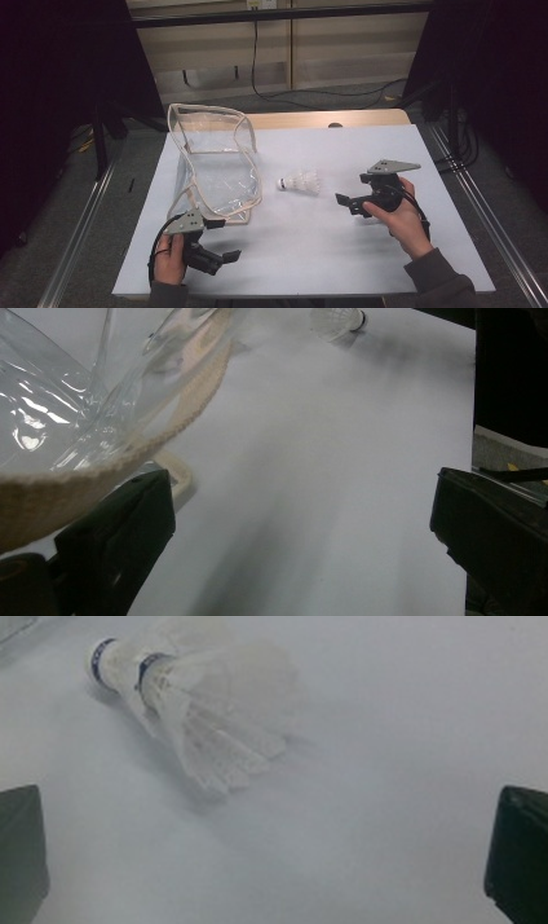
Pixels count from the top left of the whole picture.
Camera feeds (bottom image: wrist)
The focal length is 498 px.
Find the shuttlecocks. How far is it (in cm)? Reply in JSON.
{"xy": [218, 706], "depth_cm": 23.3}
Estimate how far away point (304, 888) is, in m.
0.181
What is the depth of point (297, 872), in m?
0.185
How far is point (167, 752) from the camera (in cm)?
23.1
